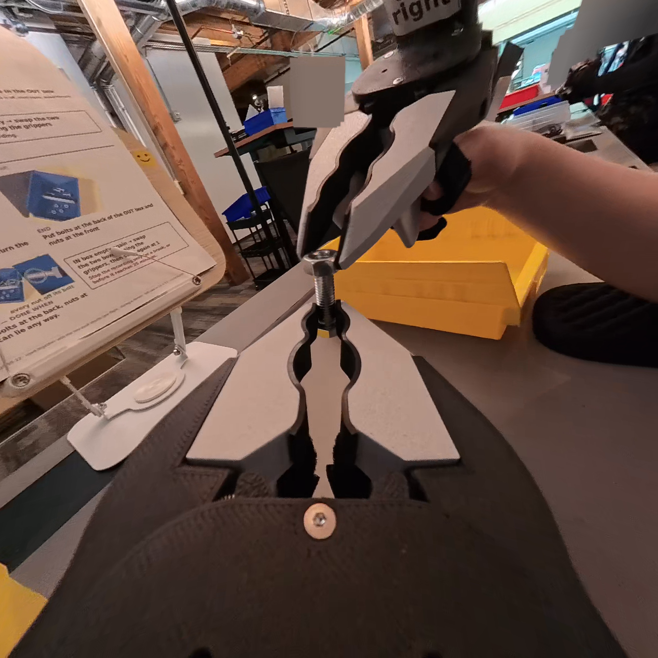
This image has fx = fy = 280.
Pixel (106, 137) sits 34.1 centimetres from the camera.
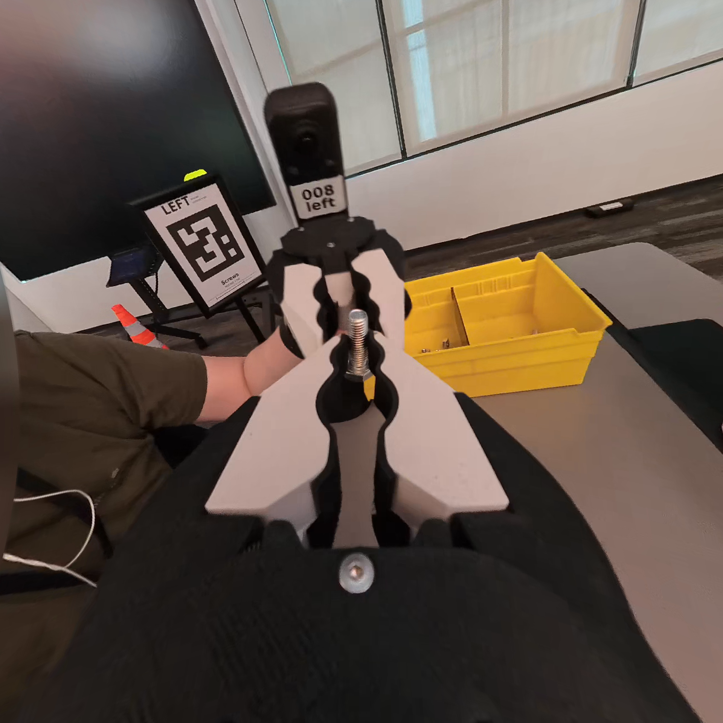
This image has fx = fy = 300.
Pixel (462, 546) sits 6.1 centimetres from the camera.
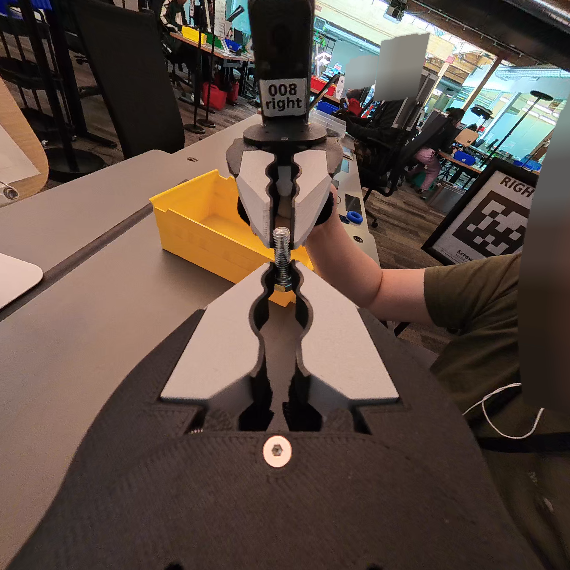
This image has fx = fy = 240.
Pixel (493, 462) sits 29.5 centimetres from the camera.
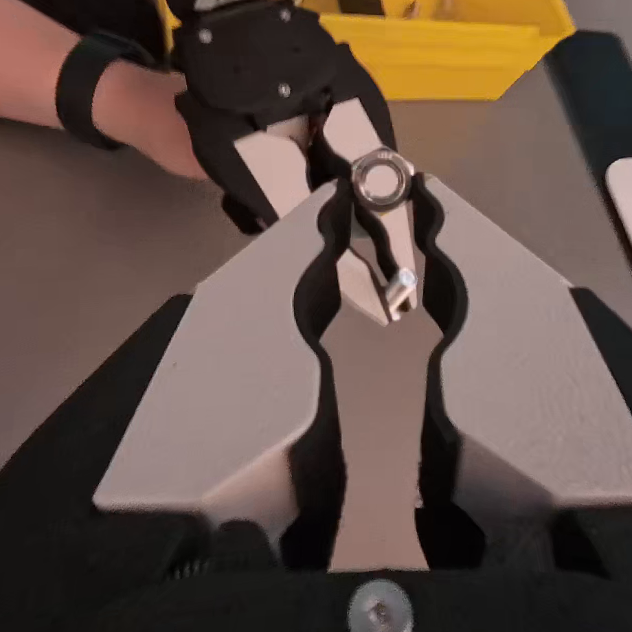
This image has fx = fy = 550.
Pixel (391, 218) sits 24.4 centimetres from the camera.
